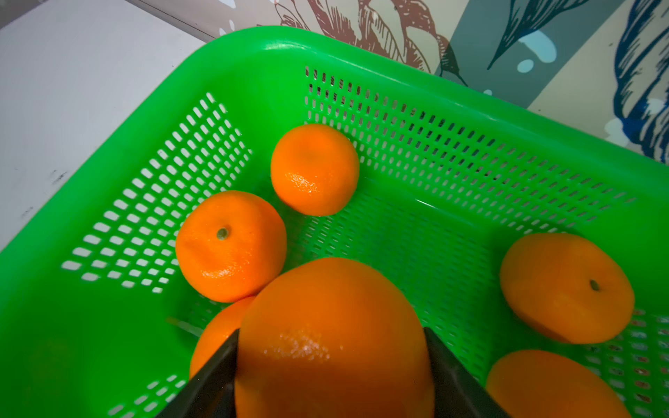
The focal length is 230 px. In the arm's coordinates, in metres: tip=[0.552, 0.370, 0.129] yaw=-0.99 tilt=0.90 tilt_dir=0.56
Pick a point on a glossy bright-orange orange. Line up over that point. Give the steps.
Glossy bright-orange orange: pixel (331, 307)
Where the gripper would land: (334, 340)
Gap right in the image ≈ -0.003 m
Gap up in the image ≈ 0.010 m
Image right, in the arm's axes = (cos(yaw), sin(yaw)) = (cos(-0.99), sin(-0.99)) = (0.549, -0.836)
Image up, in the arm's axes = (-sin(yaw), cos(yaw)) = (0.836, 0.549)
Move = gap right * image right + gap up * image up = -0.003 * (0.549, -0.836) + 0.010 * (0.836, 0.549) = (0.007, 0.008) m
Target = tip + move = (0.552, 0.370) + (0.007, 0.008) = (0.559, 0.378) m
Length of the move = sqrt(0.007^2 + 0.008^2) = 0.011 m
Lined up to begin with (within 0.02 m)? 0.011 < 0.02, so yes
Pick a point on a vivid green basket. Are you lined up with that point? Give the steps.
Vivid green basket: pixel (361, 69)
Where the gripper would land: (334, 340)
Gap right in the image ≈ 0.019 m
Gap up in the image ≈ 0.161 m
Image right, in the arm's axes = (cos(yaw), sin(yaw)) = (cos(-0.99), sin(-0.99)) = (0.549, -0.836)
Image up, in the arm's axes = (-sin(yaw), cos(yaw)) = (0.836, 0.549)
Move = gap right * image right + gap up * image up = 0.019 * (0.549, -0.836) + 0.161 * (0.836, 0.549) = (0.145, 0.073) m
Target = tip + move = (0.552, 0.370) + (0.145, 0.073) = (0.697, 0.443) m
Length of the move = sqrt(0.145^2 + 0.073^2) = 0.162 m
Lined up (within 0.02 m)? 0.162 >= 0.02, so no
